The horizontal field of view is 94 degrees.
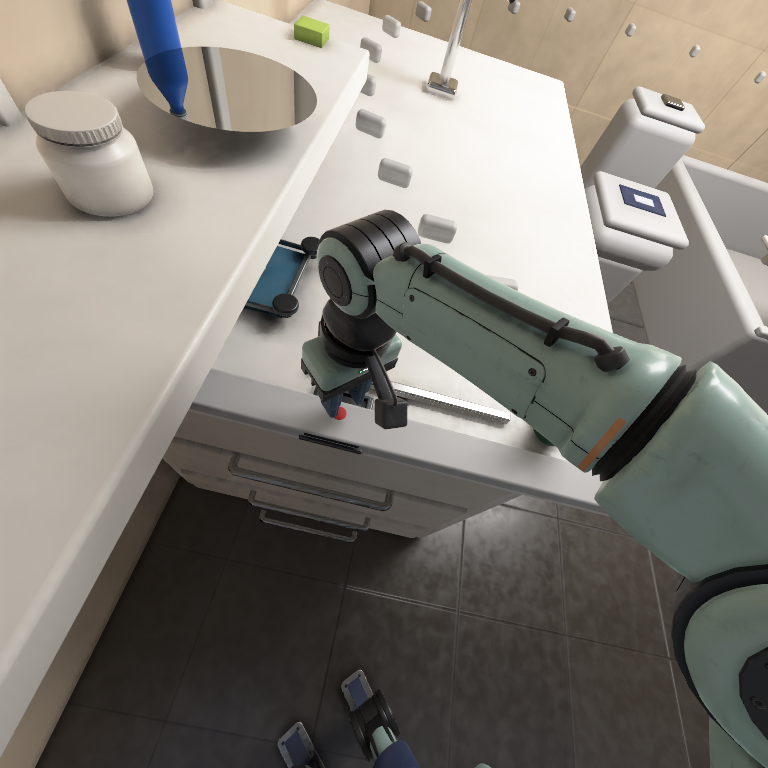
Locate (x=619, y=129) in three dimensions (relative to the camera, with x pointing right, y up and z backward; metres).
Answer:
(1.180, 1.275, -1.785)

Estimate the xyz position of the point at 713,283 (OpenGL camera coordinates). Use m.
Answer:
(1.544, 0.471, -1.670)

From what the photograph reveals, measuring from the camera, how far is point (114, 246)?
39.4 centimetres

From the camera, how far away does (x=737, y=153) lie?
2442mm

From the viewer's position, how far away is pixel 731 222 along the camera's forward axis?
7.986 feet

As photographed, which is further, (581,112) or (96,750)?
(581,112)

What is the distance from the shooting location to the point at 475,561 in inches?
51.94

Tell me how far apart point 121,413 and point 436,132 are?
107.8 cm

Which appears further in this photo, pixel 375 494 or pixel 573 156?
pixel 573 156

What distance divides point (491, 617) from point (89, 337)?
1.404 m

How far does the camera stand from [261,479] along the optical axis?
651 mm

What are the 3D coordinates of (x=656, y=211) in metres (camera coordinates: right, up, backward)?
(1.314, 0.832, -1.718)

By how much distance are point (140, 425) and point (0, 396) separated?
112mm

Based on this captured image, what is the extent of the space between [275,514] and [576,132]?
10.156 ft

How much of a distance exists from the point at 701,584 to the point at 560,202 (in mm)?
1038

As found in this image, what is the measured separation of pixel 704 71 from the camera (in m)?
2.141

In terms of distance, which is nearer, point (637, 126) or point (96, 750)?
point (96, 750)

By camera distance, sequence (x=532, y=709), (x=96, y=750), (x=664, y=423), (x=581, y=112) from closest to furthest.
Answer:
(x=664, y=423)
(x=96, y=750)
(x=532, y=709)
(x=581, y=112)

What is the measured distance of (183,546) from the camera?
1.166 metres

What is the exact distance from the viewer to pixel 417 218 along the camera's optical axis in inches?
31.12

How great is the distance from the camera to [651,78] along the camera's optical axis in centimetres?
220.9

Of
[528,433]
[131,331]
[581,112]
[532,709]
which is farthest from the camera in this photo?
[581,112]

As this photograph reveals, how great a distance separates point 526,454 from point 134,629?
123.5 cm
